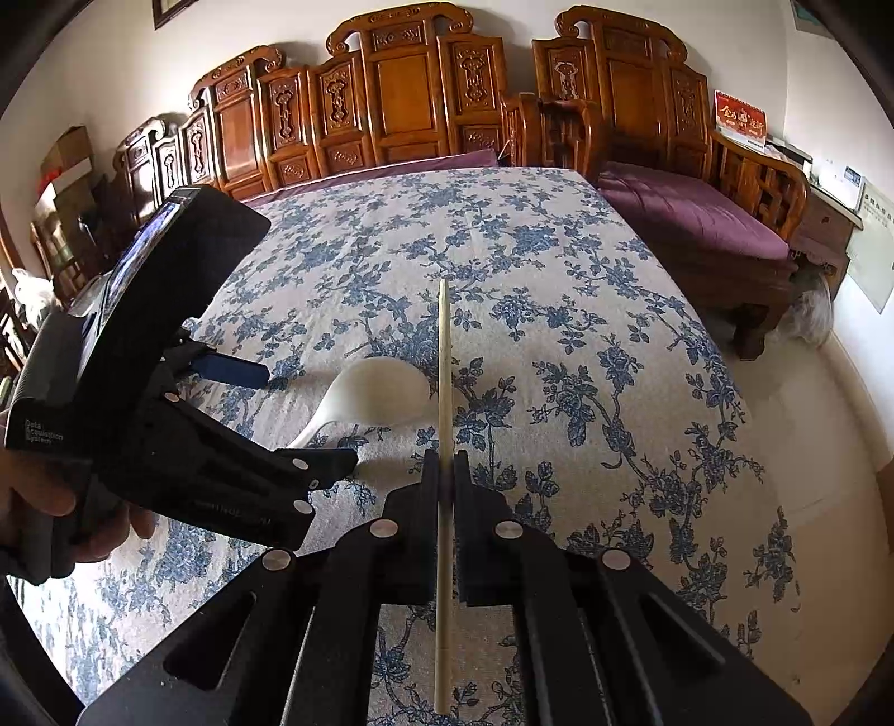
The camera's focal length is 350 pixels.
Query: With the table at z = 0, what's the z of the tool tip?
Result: Approximately 0.040 m.
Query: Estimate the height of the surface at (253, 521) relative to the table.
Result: Approximately 0.065 m.
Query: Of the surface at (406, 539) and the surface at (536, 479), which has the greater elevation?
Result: The surface at (406, 539).
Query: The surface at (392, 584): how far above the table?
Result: Approximately 0.082 m.
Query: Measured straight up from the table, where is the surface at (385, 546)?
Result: Approximately 0.081 m.
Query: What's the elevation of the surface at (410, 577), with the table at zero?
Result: Approximately 0.081 m.
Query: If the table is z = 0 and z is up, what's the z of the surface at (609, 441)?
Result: Approximately 0.000 m.
